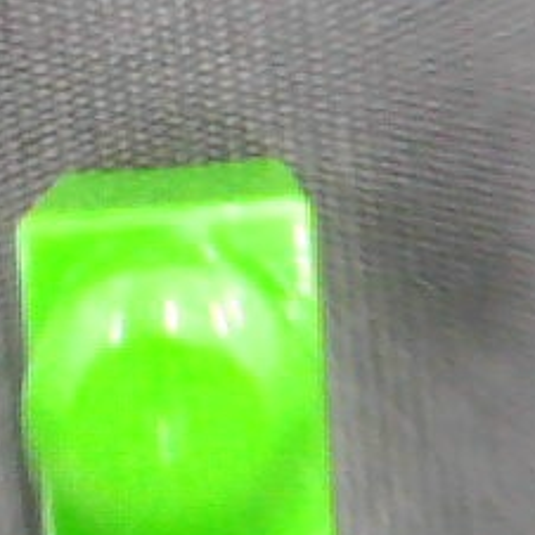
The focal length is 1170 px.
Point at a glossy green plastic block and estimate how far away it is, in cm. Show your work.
Pixel: (173, 301)
Edge pixels: (40, 494), (331, 474)
Apparent size = sqrt((331 - 40)^2 + (494 - 474)^2) = 292 px
Actual size: about 2.8 cm
Depth = focal length * actual size / apparent size = 1170 * 2.8 / 292 = 11.2 cm
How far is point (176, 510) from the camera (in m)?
0.10
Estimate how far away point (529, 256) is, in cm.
14.6
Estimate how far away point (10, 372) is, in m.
0.15
